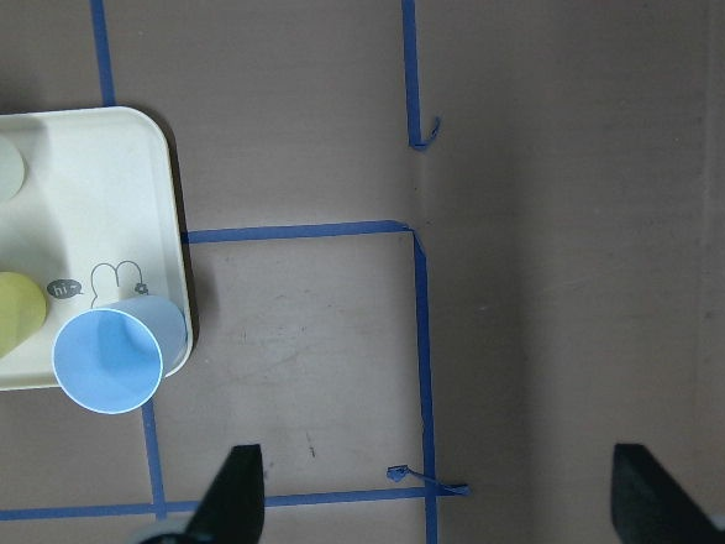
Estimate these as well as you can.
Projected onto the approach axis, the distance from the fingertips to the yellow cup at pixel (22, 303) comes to 27 cm.
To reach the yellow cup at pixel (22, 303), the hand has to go left.
